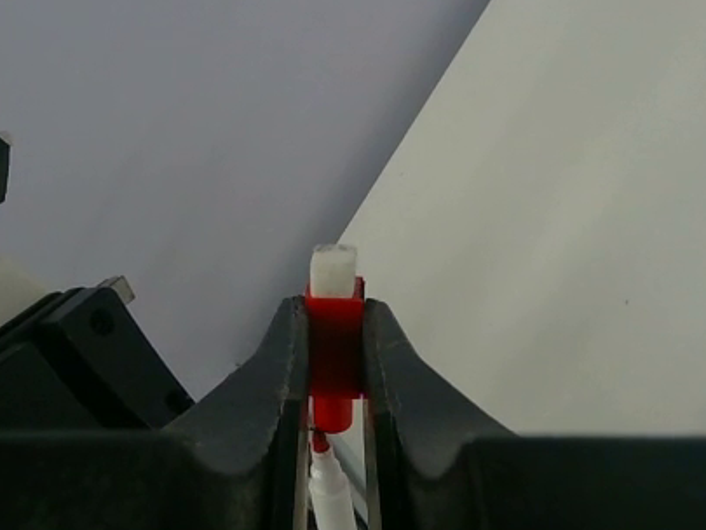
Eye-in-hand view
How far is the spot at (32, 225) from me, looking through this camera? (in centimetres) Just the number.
57.4
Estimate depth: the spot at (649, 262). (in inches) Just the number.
16.2
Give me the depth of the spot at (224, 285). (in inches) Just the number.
26.5
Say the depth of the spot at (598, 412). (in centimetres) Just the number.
39.6
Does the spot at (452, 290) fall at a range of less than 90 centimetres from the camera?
Yes
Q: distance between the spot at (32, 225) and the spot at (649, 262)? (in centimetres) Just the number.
48.0
